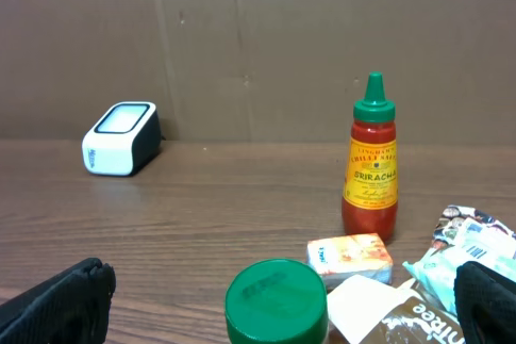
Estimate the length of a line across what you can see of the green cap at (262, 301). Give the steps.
True span ≈ 6.2 cm
Opposite edges: (226, 301), (326, 301)
Span in the image = 326 - 226 = 100 px
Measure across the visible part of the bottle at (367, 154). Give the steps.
True span ≈ 4.7 cm
Opposite edges: (349, 152), (395, 158)
Span in the image = √((395 - 349)² + (158 - 152)²) = 46 px
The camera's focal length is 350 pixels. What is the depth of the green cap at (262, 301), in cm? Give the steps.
Distance from the camera = focal length × true span / span in the image = 350 × 6.2 / 100 = 21.7 cm
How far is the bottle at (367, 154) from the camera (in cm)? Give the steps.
Distance from the camera = focal length × true span / span in the image = 350 × 4.7 / 46 = 35.8 cm
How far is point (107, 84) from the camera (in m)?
0.659
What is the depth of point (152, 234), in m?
0.413
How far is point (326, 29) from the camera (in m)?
0.553
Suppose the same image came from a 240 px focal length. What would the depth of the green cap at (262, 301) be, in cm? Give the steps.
Distance from the camera = focal length × true span / span in the image = 240 × 6.2 / 100 = 14.9 cm
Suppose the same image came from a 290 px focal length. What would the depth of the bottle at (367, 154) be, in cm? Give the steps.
Distance from the camera = focal length × true span / span in the image = 290 × 4.7 / 46 = 29.6 cm
